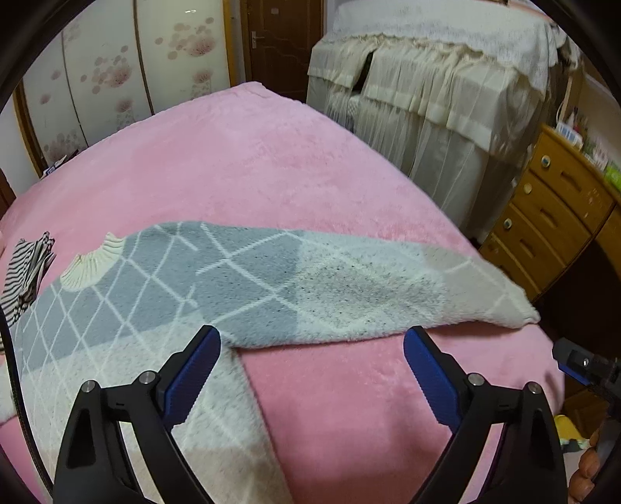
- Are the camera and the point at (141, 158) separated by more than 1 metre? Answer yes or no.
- no
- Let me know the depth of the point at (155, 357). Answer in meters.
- 0.199 metres
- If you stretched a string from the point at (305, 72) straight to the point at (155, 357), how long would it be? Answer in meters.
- 3.022 metres
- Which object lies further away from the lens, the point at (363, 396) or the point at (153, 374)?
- the point at (363, 396)
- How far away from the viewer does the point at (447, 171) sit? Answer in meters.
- 0.764 metres
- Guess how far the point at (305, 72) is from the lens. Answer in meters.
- 2.135 metres
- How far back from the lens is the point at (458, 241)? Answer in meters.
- 0.304 metres
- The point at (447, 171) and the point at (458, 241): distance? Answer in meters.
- 0.644 metres
